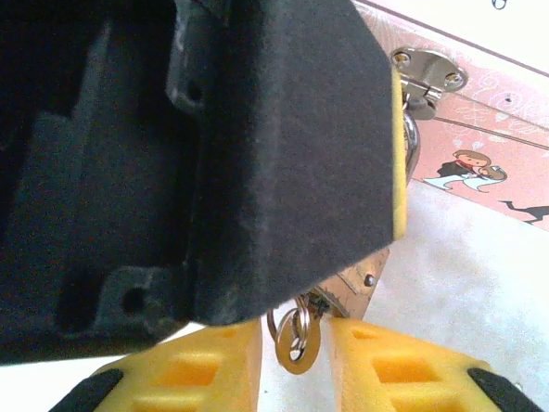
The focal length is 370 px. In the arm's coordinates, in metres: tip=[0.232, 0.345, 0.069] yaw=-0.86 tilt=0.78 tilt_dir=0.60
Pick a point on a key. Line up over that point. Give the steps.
Key: at (297, 342)
Spot straight below the gripper: (299, 331)
Offset right in the picture ≈ -0.002 m
Offset up in the picture ≈ -0.002 m
Picture right, in the arm's axes = (cos(yaw), sin(yaw)) = (cos(-0.86), sin(-0.86)) = (0.652, -0.758)
Picture up, in the arm's axes = (-sin(yaw), cos(yaw)) = (0.758, 0.652)
Move = offset right × picture right + offset up × picture up = -0.002 × (0.652, -0.758) + (-0.002) × (0.758, 0.652) = (-0.003, 0.000) m
New position = tip + move = (0.232, 0.345) + (-0.003, 0.000) = (0.229, 0.345) m
Distance to move = √((-0.003)² + 0.000²) = 0.003 m
Already lined up (within 0.02 m)? 0.003 < 0.02, so yes
